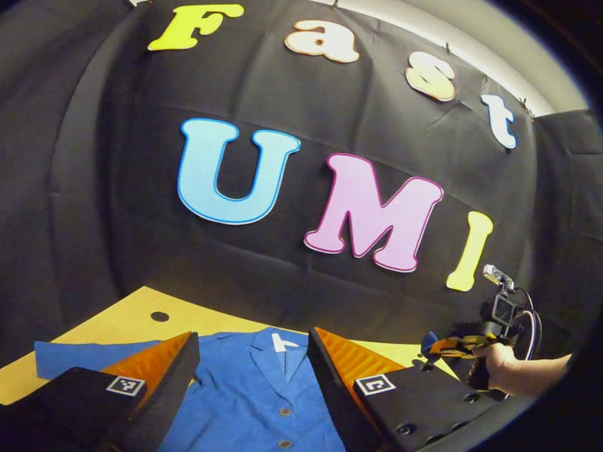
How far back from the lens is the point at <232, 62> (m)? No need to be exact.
Roughly 0.58 m
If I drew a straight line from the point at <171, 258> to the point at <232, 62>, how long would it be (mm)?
Roughly 738 mm
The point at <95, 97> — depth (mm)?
Roughly 503 mm
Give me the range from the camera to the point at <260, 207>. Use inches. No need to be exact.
Roughly 26 in
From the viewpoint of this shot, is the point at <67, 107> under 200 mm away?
No
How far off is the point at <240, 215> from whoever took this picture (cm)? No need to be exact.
Roughly 66 cm
